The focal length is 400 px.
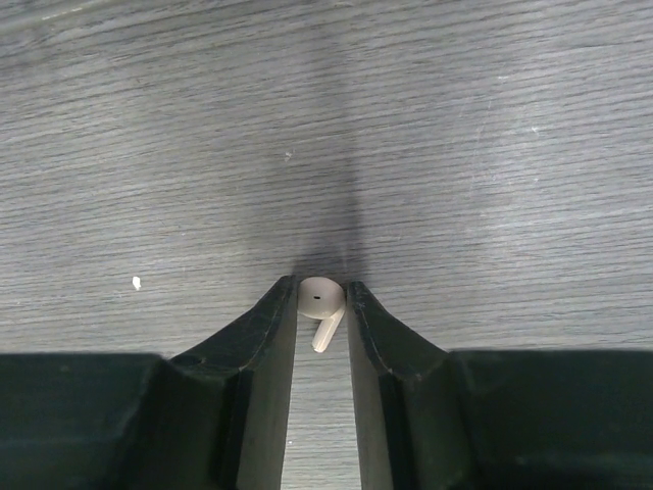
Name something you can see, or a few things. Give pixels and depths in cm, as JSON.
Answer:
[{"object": "grey wood-grain table", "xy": [490, 153], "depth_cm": 13.0}, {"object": "tiny white plastic earbud", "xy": [317, 298], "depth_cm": 14.9}]

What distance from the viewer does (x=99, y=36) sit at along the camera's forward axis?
131mm

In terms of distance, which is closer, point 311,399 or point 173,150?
point 173,150

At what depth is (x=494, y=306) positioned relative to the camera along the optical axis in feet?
0.481

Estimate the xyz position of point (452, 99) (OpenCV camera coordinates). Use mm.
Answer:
(40, -46, 126)

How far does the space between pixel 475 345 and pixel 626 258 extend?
0.196ft

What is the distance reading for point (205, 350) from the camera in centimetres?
8.2

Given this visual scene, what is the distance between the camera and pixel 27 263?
0.162 meters

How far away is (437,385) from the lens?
41 millimetres

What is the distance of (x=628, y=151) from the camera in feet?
0.412

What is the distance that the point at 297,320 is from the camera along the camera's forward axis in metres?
0.157

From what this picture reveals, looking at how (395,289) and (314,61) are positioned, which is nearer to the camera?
(314,61)

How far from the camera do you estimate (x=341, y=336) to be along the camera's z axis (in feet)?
0.516

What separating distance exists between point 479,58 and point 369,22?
3.5 cm

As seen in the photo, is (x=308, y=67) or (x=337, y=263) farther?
(x=337, y=263)

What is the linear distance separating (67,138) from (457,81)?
0.137 metres

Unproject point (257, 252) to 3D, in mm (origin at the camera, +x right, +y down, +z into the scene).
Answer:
(-26, 3, 150)

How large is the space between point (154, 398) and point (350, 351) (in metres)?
0.113
